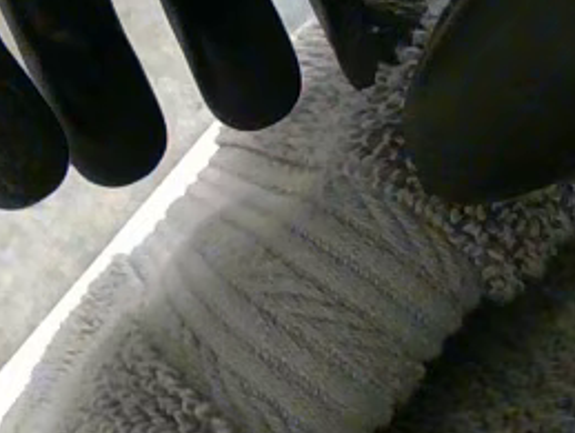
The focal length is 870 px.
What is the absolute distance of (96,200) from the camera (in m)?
0.63

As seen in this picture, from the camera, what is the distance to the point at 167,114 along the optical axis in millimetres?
701

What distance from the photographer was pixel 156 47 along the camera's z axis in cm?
71.5

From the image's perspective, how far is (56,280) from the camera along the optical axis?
58.6 centimetres

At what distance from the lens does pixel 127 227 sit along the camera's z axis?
2.045 feet

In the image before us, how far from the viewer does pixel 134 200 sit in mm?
652

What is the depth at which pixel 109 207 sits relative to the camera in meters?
0.63
